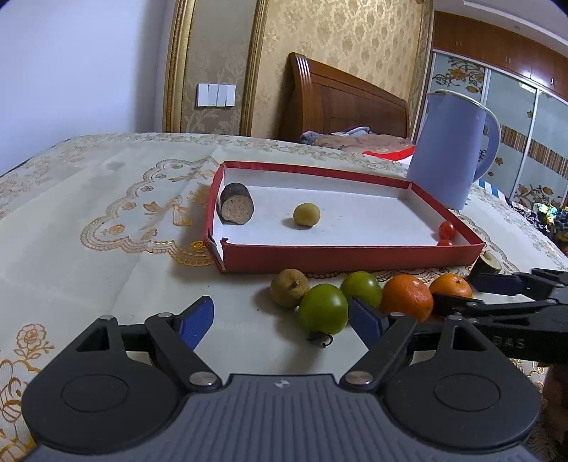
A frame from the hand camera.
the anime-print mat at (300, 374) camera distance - Not in this picture.
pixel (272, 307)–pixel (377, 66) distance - 2.215 m.
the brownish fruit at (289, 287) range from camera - 0.180 m.
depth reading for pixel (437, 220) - 0.352 m.
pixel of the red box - (341, 254)
